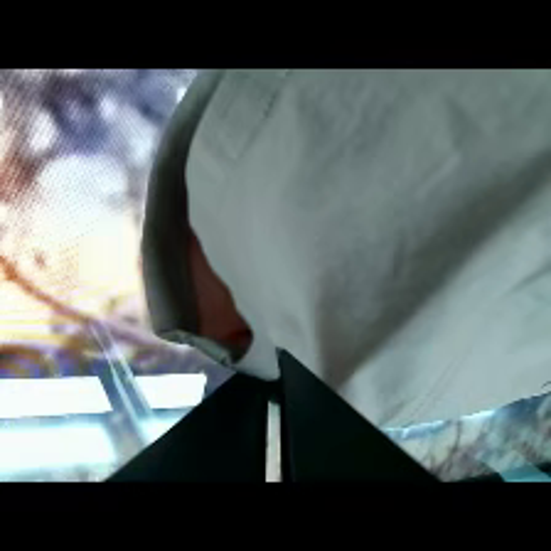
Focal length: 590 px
Looking at this photo, what's the depth of the point at x=448, y=453?
A. 13.6 cm B. 29.0 cm
B
closer to camera: the point at x=138, y=397 or the point at x=121, y=207?
A. the point at x=138, y=397 B. the point at x=121, y=207
B
Guess how far the point at x=99, y=350 is from the lens.
A. 31.7 cm B. 56.5 cm C. 17.8 cm D. 10.0 cm
C
How much distance separates the camera from the point at x=99, y=303?
A. 9.7 cm B. 17.1 cm
B
How far does the point at x=114, y=323 lie from the point of view of this shot?
A. 17.6 cm B. 46.2 cm C. 74.7 cm D. 28.5 cm
A
Determine whether the point at x=62, y=175 is positioned at a distance of less than 20 cm from the camera.
A. Yes B. No
A
